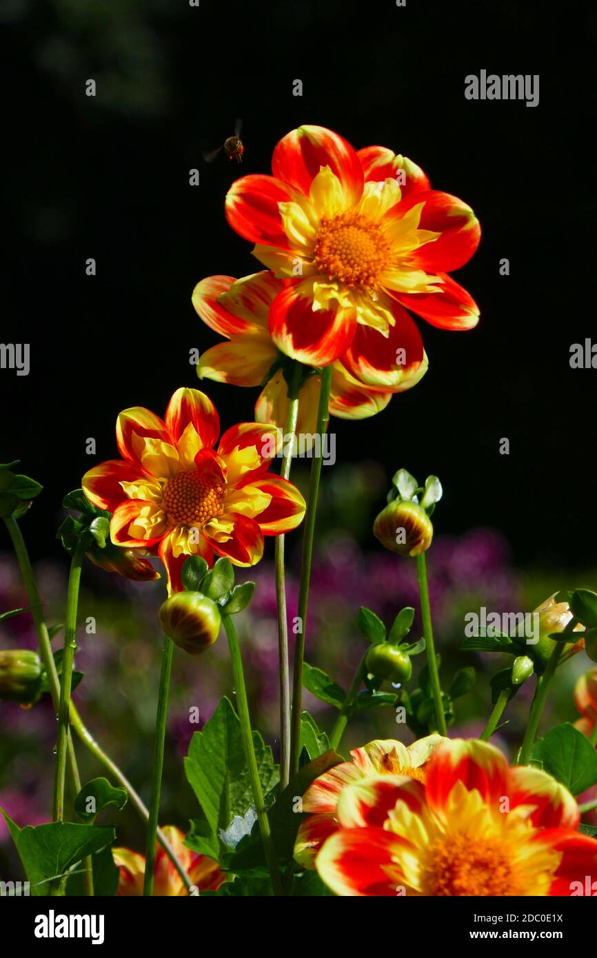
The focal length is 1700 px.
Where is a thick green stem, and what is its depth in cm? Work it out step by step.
Pixel: (282, 599)
Endpoints: (282, 788), (297, 363)
Apparent span = √((297 − 282)² + (788 − 363)²) = 425 px
Real span ≈ 15.1 cm
Distance = focal length × real span ÷ apparent span = 1700 × 15.1 ÷ 425 = 60.4 cm
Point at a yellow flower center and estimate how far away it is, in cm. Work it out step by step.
Pixel: (469, 867)
Endpoints: (425, 864), (511, 870)
Apparent span = √((511 − 425)² + (870 − 864)²) = 86 px
Real span ≈ 2.6 cm
Distance = focal length × real span ÷ apparent span = 1700 × 2.6 ÷ 86 = 51.4 cm
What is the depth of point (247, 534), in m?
0.596
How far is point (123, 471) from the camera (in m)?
0.611
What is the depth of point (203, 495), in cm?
60.4
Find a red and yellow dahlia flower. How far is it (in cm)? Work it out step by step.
Pixel: (355, 248)
Endpoints: (272, 169), (466, 329)
Apparent span = √((466 − 272)² + (329 − 169)²) = 251 px
Real span ≈ 9.2 cm
Distance = focal length × real span ÷ apparent span = 1700 × 9.2 ÷ 251 = 62.3 cm
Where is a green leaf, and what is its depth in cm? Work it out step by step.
Pixel: (225, 768)
Endpoints: (224, 697), (225, 829)
Apparent span = √((225 − 224)² + (829 − 697)²) = 132 px
Real span ≈ 4.8 cm
Distance = focal length × real span ÷ apparent span = 1700 × 4.8 ÷ 132 = 61.8 cm
